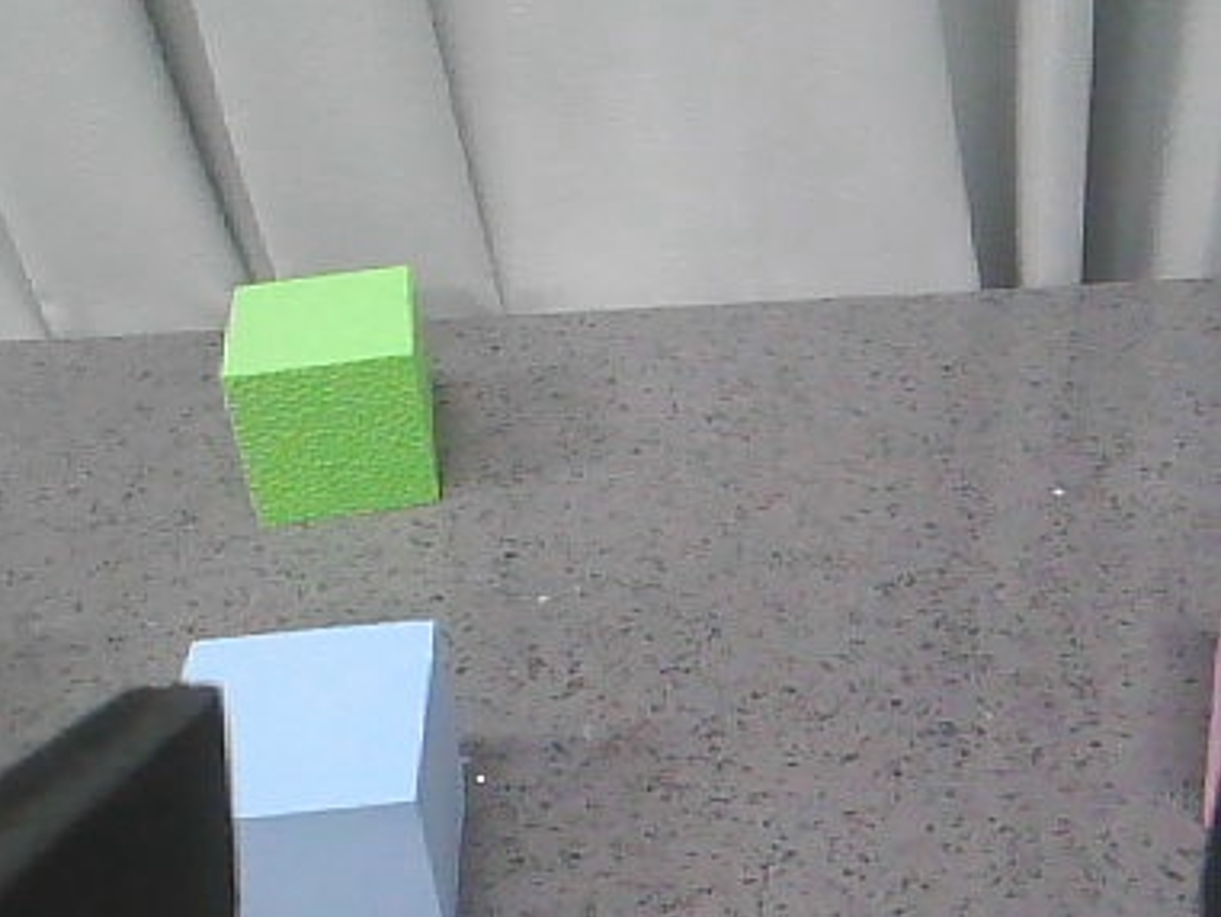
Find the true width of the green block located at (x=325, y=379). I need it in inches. 2.5 in
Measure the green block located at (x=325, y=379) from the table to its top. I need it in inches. 2.4 in
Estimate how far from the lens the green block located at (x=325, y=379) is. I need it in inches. 19.8 in
